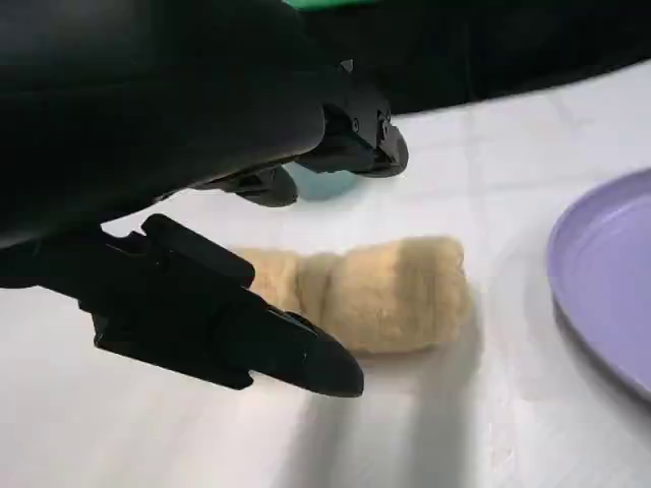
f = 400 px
Q1. Does the camera see the towel at (376, 293) from a shorter distance than the spot at pixel (496, 64)? Write n/a for anything that's not in the picture.
A1. Yes

Q2. Camera distance of the spot at pixel (158, 458)? Reply in plain English.
A2. About 229mm from the camera.

Q3. Point to the plate. Write n/a for anything that's not in the picture.
A3. (610, 276)

Q4. Tell me the distance between the camera and the spot at pixel (189, 395). Reply in plain English.
A4. Somewhere near 256mm.

